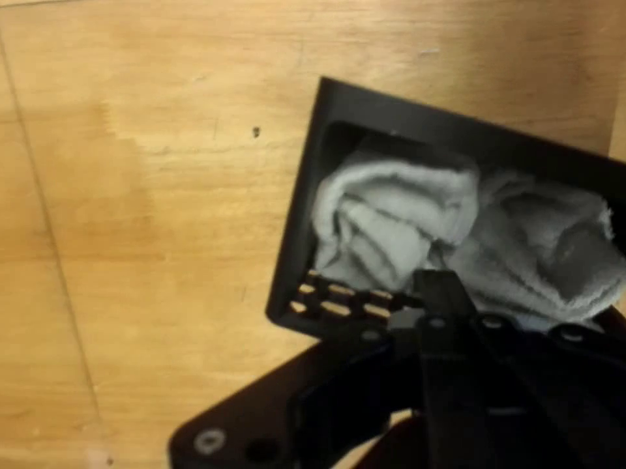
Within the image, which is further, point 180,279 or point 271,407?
point 180,279

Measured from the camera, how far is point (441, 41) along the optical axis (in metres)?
0.243

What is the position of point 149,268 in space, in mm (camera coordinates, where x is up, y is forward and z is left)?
(-21, 312, 103)

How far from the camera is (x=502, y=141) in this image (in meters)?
0.129

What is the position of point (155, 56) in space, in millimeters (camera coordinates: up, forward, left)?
(99, 276, 87)

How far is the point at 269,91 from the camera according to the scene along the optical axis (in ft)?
0.879

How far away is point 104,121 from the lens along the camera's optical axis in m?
0.292

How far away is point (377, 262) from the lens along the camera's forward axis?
16.9 centimetres

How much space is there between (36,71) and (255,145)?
13.5 centimetres

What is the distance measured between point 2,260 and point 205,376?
153 millimetres

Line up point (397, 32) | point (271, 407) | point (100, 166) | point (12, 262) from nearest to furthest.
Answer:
1. point (271, 407)
2. point (397, 32)
3. point (100, 166)
4. point (12, 262)

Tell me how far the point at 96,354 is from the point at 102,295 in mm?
45

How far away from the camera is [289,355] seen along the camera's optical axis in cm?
31.0

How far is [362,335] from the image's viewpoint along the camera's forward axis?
4.66 inches

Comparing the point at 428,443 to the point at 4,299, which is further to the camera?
the point at 4,299

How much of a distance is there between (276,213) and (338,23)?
0.362 feet

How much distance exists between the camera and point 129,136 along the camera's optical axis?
291 millimetres
